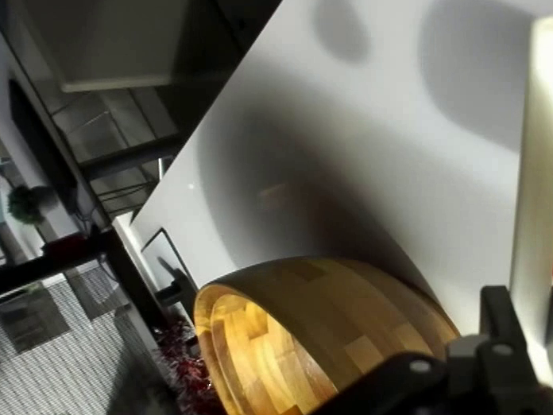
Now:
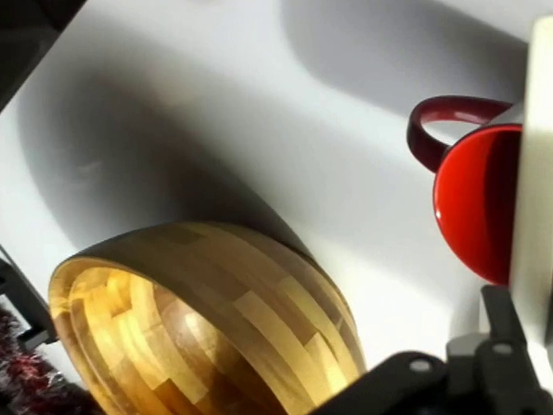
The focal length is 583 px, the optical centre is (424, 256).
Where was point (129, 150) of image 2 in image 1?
[281, 182]
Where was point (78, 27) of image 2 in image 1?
[244, 69]
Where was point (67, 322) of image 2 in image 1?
[208, 340]
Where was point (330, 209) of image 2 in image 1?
[458, 256]
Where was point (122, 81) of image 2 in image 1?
[280, 118]
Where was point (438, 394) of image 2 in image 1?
on the gripper
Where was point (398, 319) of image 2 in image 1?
hidden
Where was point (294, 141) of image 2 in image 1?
[426, 183]
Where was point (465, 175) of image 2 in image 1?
out of view
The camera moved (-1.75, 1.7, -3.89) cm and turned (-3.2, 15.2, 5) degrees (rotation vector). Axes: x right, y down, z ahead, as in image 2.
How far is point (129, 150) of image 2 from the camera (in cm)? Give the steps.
Same point in image 1: (281, 182)
Lens distortion: small
Corrected for the turn = (281, 182) rotated by (3.2, -15.2, -5) degrees = (91, 160)
Disparity in x = 91 - 129 = -38 px
Pixels from centre = 91 - 424 = -333 px
Depth = (focal length * move right - pixels from centre * move ahead) / disparity = (583 * (-1.75) - (-333) * (-3.89)) / (-38) = (-1020.25 - 1295.37) / (-38) = -2315.62 / (-38) = 60.9 cm
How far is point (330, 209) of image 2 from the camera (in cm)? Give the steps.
Same point in image 1: (458, 256)
Lens distortion: small
Corrected for the turn = (458, 256) rotated by (3.2, -15.2, -5) degrees = (300, 227)
Disparity in x = 300 - 330 = -30 px
Pixels from centre = 300 - 424 = -124 px
Depth = (focal length * move right - pixels from centre * move ahead) / disparity = (583 * (-1.75) - (-124) * (-3.89)) / (-30) = (-1020.25 - 482.36) / (-30) = -1502.61 / (-30) = 50.1 cm
